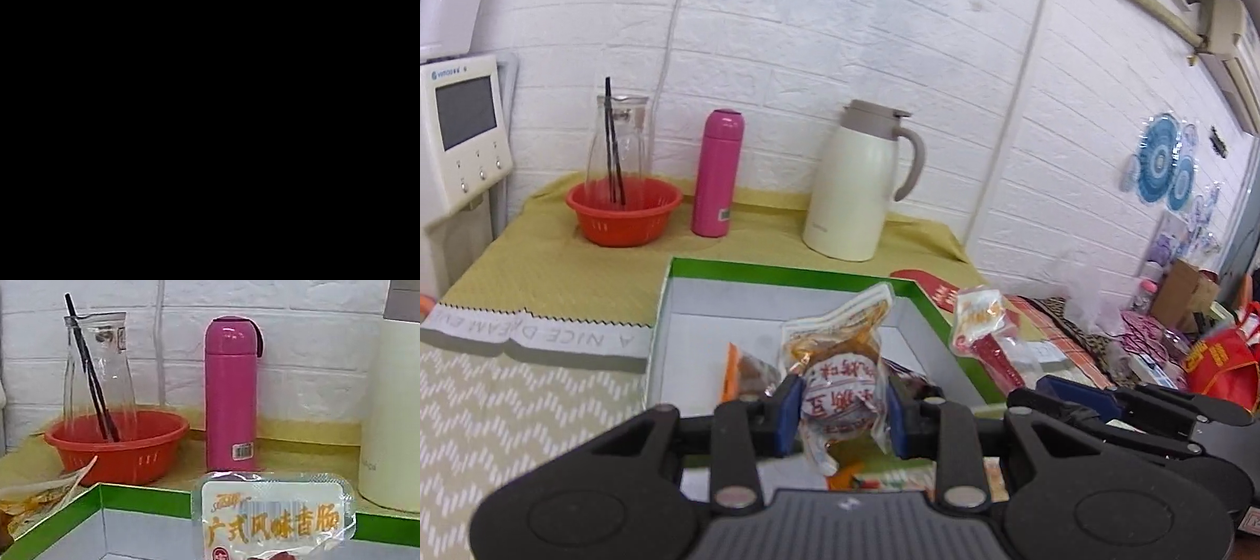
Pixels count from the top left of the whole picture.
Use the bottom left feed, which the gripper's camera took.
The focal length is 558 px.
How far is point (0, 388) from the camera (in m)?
0.809
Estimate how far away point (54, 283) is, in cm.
75.5
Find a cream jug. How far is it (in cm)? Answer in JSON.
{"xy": [419, 401], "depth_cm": 57.0}
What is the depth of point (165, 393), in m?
0.773
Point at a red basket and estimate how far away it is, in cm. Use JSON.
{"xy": [116, 452], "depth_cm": 61.7}
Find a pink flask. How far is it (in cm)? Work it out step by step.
Location: (232, 395)
Edge pixels: (204, 394), (257, 394)
Apparent size = 257 − 204 = 53 px
Real size ≈ 6.4 cm
Depth = focal length × real size ÷ apparent size = 558 × 6.4 ÷ 53 = 67.4 cm
